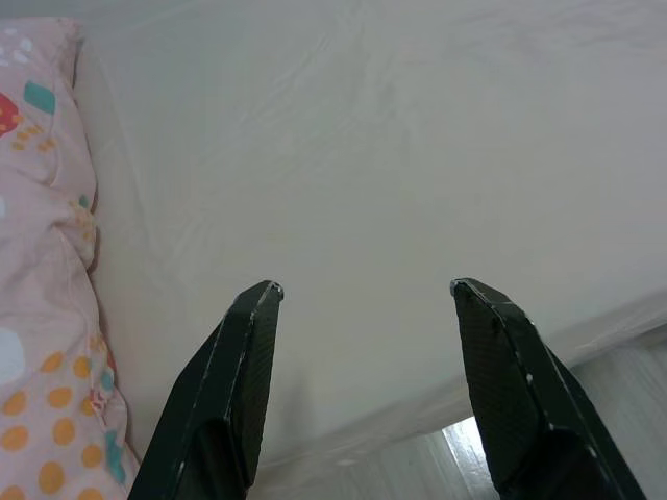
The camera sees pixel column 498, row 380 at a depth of 8.5 centimeters.
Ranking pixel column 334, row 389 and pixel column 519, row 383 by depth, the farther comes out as pixel column 334, row 389.
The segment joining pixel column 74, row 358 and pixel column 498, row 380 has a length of 31.0 centimeters.
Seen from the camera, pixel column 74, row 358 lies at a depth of 30.1 centimeters.
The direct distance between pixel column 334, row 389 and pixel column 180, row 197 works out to 24.0 centimeters.
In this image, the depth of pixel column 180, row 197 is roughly 42.4 centimeters.
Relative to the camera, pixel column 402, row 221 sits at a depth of 37.1 centimeters.
